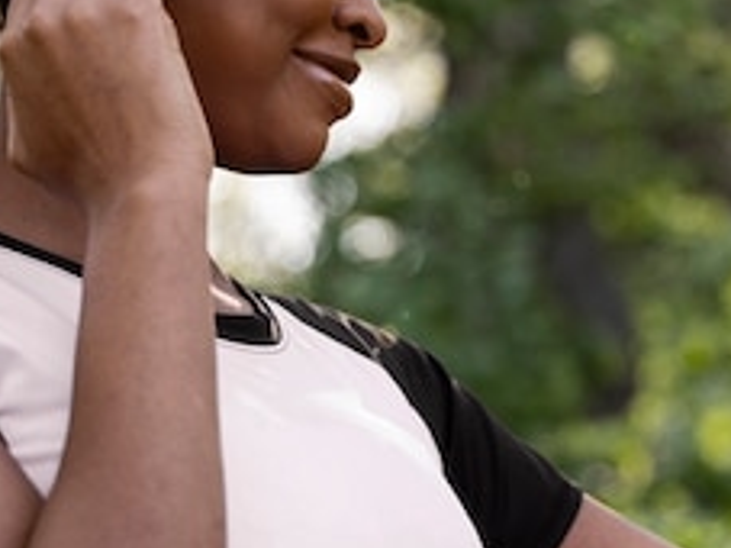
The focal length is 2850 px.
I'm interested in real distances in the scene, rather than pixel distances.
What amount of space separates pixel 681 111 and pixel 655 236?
0.65 meters

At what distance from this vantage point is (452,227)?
692cm

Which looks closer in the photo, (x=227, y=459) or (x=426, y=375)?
(x=227, y=459)

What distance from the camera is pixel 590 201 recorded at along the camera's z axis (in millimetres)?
7654

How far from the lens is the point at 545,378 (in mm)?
6854

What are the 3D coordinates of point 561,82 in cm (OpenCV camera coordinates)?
(50, -49, 723)

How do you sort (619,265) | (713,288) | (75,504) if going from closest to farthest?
(75,504)
(713,288)
(619,265)

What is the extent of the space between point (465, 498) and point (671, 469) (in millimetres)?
3913

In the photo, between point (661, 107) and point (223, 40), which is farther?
point (661, 107)

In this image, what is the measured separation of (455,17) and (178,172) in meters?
5.44

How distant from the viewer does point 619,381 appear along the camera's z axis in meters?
8.12

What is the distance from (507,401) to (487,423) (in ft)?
14.6

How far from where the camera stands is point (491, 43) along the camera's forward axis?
7298mm

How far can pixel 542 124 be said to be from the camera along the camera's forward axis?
7.35 meters

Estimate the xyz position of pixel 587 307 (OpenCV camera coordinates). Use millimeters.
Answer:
(653, 99, 8374)

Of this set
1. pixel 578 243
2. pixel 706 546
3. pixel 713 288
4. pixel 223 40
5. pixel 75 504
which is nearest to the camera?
pixel 75 504

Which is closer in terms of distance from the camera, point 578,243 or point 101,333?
point 101,333

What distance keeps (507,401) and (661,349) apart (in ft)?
2.53

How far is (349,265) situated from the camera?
21.8 ft

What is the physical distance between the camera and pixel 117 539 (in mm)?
1592

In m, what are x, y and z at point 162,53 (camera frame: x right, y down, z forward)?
(-0.13, -0.14, 1.77)

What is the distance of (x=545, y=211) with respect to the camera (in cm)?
781

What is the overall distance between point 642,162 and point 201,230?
19.7ft
